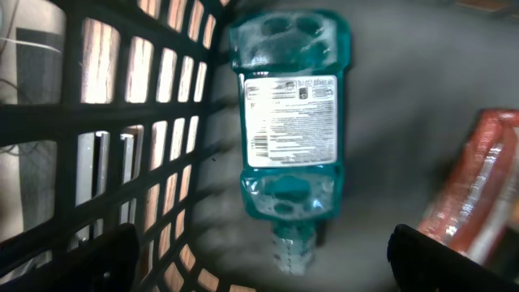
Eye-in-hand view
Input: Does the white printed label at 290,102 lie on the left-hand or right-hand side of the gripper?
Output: Right
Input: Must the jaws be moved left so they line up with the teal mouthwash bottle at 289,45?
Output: No
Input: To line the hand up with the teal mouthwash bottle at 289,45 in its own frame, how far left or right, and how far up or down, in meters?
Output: Right by 0.02 meters, then up by 0.06 meters
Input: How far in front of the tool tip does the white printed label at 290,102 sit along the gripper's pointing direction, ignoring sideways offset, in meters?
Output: 0.11 meters
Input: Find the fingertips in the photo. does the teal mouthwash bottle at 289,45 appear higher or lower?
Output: Higher
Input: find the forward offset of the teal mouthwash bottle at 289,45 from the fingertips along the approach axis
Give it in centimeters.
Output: 12 centimeters
